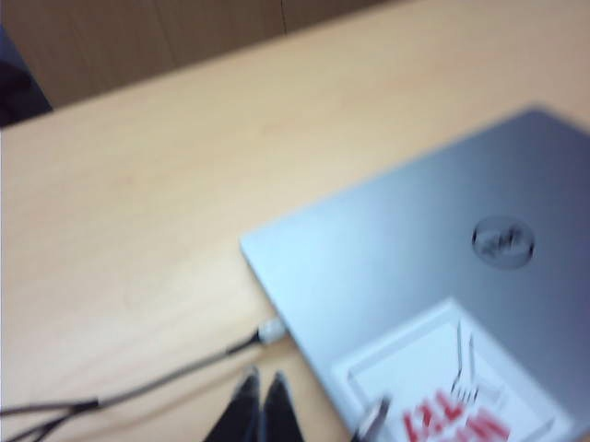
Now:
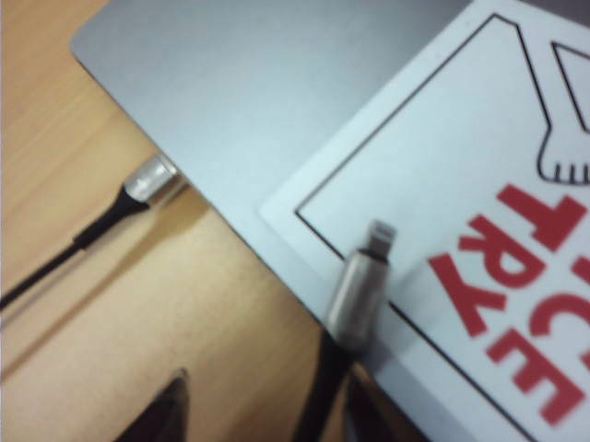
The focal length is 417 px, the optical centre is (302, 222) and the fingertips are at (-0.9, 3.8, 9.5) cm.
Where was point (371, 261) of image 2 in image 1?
[382, 409]
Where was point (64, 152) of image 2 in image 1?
[213, 290]
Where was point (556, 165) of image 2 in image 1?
[459, 390]
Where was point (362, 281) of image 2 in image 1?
[375, 419]
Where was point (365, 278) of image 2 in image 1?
[376, 418]
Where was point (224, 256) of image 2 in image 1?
[299, 380]
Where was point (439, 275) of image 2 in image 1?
[405, 422]
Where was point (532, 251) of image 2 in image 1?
[442, 422]
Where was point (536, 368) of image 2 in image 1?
out of view
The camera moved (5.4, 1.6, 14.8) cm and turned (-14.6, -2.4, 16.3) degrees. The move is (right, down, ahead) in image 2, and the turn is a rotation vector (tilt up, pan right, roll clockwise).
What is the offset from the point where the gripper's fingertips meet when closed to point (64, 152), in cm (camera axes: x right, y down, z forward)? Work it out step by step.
In image 1: (213, 290)
Lens distortion: small
Corrected for the turn = (213, 290) rotated by (14.6, 2.4, -16.3) degrees = (239, 204)
Shift in x = 239 - 64 = 175 px
Pixels from centre = 239 - 302 = -63 px
Depth = (focal length × move right - pixels from centre × move ahead) / shift = (417 × 5.4 - (-63) × 14.8) / 175 = (2251.8 - (-932.4)) / 175 = 3184.2 / 175 = 18.2 cm
Right of the camera = (x - centre x) × depth / focal length = (64 - 302) × 18.2 / 417 = -10.4 cm
Down from the camera = (y - centre y) × depth / focal length = (152 - 222) × 18.2 / 417 = -3.1 cm
From the fingertips = (right, down, depth) - fingertips = (-10.4, -3.1, 18.2) - (-0.9, 3.8, 9.5) = (-9.5, -6.9, 8.7) cm
If I closed now, would that point be between the fingertips? no
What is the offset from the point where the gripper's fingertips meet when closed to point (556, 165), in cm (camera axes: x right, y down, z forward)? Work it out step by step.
In image 1: (459, 390)
Lens distortion: small
Corrected for the turn = (459, 390) rotated by (14.6, 2.4, -16.3) degrees = (495, 229)
Shift in y = 229 - 165 = 64 px
Pixels from centre = 229 - 222 = 7 px
Depth = (focal length × move down - pixels from centre × move ahead) / shift = (417 × 1.6 - 7 × 14.8) / 64 = (667.2 - 103.6) / 64 = 563.6 / 64 = 8.8 cm
Right of the camera = (x - centre x) × depth / focal length = (556 - 302) × 8.8 / 417 = 5.4 cm
Down from the camera = (y - centre y) × depth / focal length = (165 - 222) × 8.8 / 417 = -1.2 cm
From the fingertips = (right, down, depth) - fingertips = (5.4, -1.2, 8.8) - (-0.9, 3.8, 9.5) = (6.3, -5.0, -0.7) cm
If I closed now, would that point be between the fingertips? no
